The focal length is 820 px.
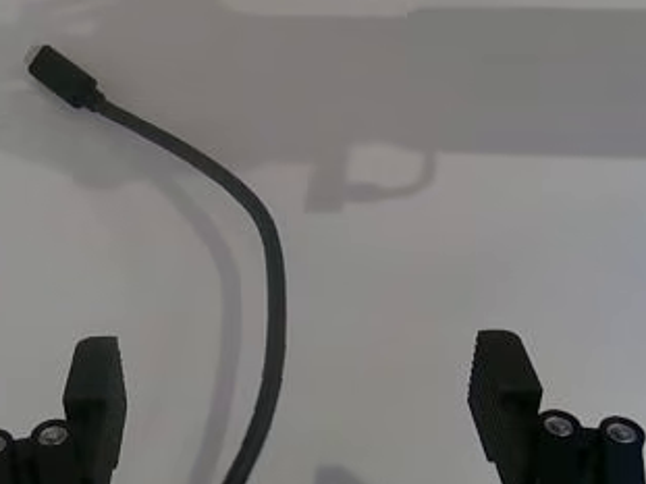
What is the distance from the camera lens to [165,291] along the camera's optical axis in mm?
280

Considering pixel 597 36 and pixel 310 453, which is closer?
pixel 310 453

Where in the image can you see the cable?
(279, 266)

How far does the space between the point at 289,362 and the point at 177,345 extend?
0.038 metres

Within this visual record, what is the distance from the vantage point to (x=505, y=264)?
28.7 centimetres

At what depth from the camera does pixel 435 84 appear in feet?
1.093

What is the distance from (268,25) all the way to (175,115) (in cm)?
6.1

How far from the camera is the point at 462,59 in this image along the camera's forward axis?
341 mm

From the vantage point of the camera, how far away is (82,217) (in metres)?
0.298

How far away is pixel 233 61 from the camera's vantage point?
13.26 inches

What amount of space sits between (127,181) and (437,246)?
0.384ft

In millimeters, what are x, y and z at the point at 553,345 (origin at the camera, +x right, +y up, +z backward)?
(75, -34, -270)

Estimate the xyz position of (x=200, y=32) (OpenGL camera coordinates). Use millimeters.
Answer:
(-52, 88, -347)

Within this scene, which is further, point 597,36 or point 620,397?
point 597,36

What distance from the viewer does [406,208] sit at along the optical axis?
29.8 cm

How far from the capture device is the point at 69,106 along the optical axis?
0.328m

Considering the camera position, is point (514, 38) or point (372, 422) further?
point (514, 38)
